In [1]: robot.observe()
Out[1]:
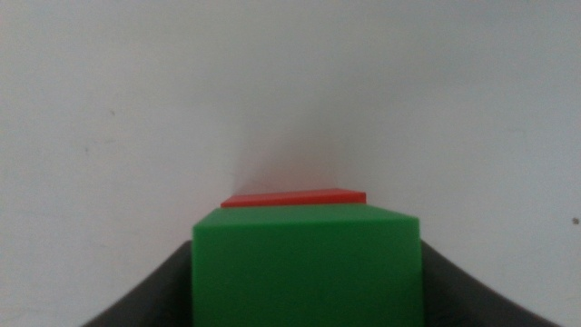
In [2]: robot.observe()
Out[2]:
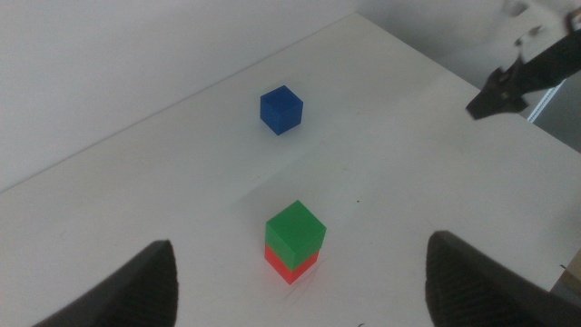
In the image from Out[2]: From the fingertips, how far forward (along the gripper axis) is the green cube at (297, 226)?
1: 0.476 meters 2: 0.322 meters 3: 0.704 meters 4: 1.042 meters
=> 2
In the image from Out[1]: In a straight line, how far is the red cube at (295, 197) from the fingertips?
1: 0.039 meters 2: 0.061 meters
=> 2
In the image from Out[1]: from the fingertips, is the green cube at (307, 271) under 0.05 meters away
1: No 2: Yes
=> 2
